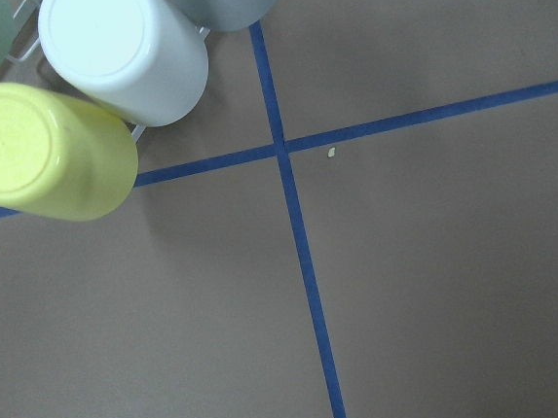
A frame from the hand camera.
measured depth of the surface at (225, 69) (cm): 36.7
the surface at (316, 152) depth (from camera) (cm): 36.6
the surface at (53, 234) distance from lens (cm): 37.1
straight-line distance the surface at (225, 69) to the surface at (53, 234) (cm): 19.4
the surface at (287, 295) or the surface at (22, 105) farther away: surface at (287, 295)
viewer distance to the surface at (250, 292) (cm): 36.8
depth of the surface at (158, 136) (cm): 36.9
